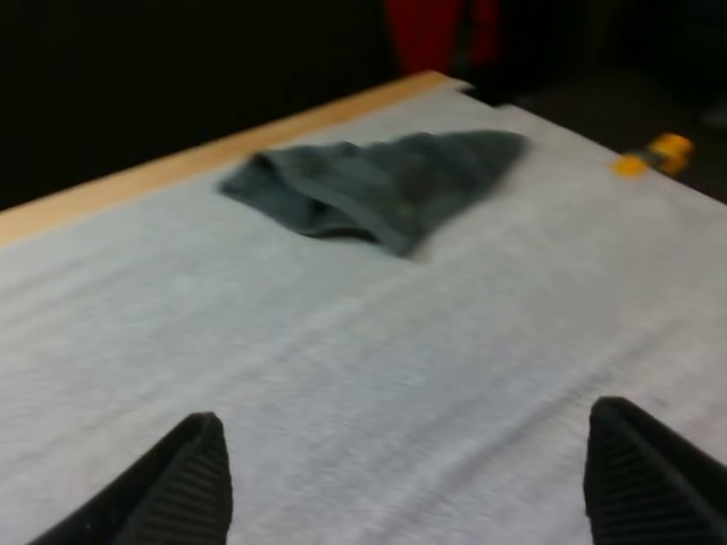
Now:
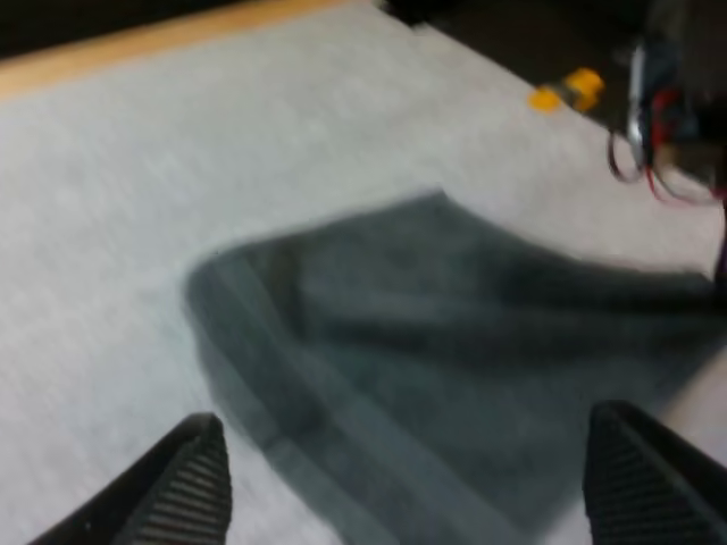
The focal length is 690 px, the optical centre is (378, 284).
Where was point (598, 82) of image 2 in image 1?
[685, 144]
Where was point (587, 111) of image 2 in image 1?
[676, 174]
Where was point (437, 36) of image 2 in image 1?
[521, 114]
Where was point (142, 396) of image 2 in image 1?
[252, 461]
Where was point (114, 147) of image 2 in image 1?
[226, 236]
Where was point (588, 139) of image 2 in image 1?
[677, 201]
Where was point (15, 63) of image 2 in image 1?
[141, 168]
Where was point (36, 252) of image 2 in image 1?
[160, 333]
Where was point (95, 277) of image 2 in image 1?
[211, 353]
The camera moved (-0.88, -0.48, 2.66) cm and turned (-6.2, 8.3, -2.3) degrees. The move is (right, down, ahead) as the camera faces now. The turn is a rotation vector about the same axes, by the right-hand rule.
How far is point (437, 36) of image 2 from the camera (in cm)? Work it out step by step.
Match in image 1: (521, 114)
Lens distortion: small
With the camera's turn undone = (521, 114) rotated by (6.2, -8.3, 2.3) degrees = (430, 41)
Disparity in x = 430 - 437 = -7 px, too small to triangulate
Estimated depth ≈ 79.2 cm
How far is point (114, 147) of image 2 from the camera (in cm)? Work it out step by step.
Match in image 1: (226, 236)
Lens distortion: small
With the camera's turn undone = (226, 236) rotated by (6.2, -8.3, 2.3) degrees = (118, 148)
Disparity in x = 118 - 114 = 4 px, too small to triangulate
Estimated depth ≈ 56.8 cm
